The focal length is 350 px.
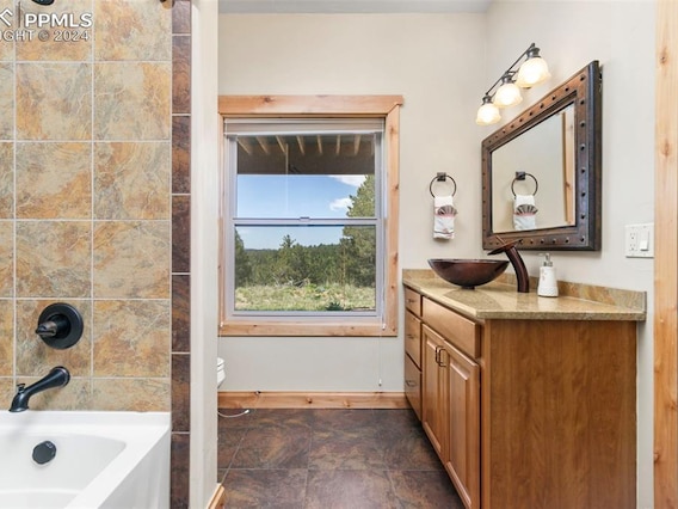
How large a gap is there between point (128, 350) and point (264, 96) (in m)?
2.04

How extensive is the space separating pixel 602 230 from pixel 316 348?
184 cm

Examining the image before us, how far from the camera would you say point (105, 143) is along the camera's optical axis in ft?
3.83

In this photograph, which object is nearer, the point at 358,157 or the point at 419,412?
the point at 419,412

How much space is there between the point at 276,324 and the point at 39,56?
1.96m

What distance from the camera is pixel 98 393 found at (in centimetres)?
118

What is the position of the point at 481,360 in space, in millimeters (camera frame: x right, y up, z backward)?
(527, -392, -1336)

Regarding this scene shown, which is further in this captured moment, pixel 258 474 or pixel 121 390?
pixel 258 474

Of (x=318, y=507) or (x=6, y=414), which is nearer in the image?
(x=6, y=414)

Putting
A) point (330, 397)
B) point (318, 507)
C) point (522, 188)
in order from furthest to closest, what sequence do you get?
point (330, 397)
point (522, 188)
point (318, 507)

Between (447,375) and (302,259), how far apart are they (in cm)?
142

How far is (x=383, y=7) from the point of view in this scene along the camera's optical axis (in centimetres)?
256

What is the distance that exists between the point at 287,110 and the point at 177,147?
158cm

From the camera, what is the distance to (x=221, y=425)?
224cm

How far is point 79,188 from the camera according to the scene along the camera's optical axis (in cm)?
117

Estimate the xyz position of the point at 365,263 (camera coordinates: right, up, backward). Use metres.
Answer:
(0.20, -0.07, -2.75)

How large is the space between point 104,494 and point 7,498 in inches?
22.6

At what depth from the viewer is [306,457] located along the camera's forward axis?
1.92 meters

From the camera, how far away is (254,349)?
102 inches

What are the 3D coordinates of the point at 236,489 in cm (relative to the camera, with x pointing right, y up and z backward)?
(-48, -111, -165)

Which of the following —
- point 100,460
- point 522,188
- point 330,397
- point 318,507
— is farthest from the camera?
point 330,397

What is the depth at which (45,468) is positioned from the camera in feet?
3.65

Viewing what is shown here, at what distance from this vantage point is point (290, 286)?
273 cm
